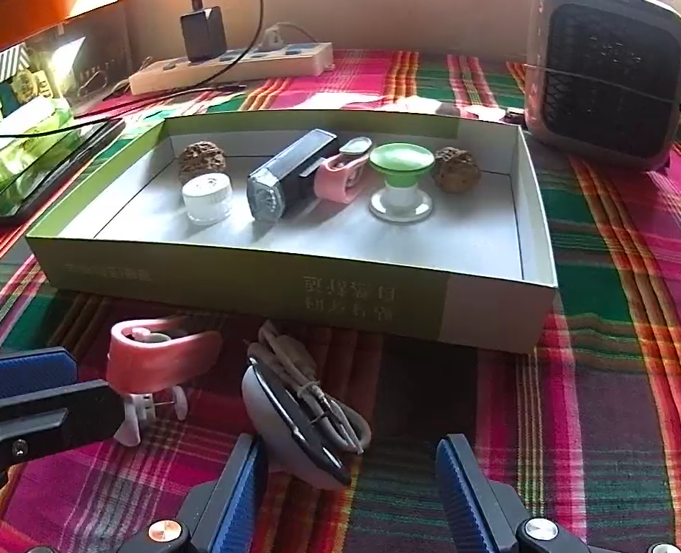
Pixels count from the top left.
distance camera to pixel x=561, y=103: 10.4 inches
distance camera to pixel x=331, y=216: 9.2 inches
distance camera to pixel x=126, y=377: 5.1 inches
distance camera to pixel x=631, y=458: 4.8 inches
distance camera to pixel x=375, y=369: 6.3 inches
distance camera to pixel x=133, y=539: 2.7 inches
